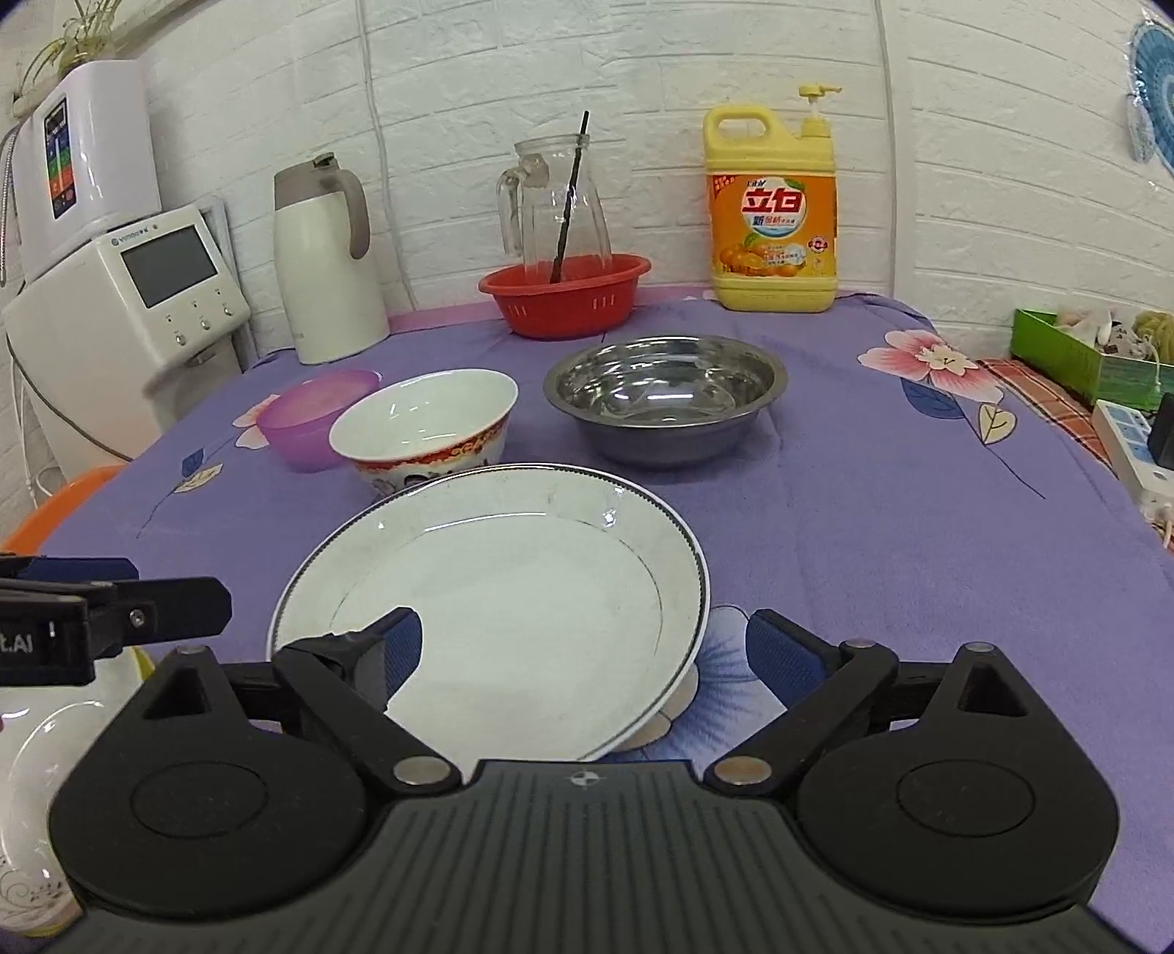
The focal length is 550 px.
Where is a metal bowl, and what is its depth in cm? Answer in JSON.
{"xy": [650, 402], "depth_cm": 35.0}
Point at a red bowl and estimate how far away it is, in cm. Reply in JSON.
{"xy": [585, 306], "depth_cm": 51.4}
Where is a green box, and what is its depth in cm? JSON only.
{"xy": [1049, 352], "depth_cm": 53.4}
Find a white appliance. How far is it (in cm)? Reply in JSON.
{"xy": [132, 332], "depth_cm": 50.0}
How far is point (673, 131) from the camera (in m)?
0.560
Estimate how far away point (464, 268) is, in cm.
67.9
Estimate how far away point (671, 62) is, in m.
0.511
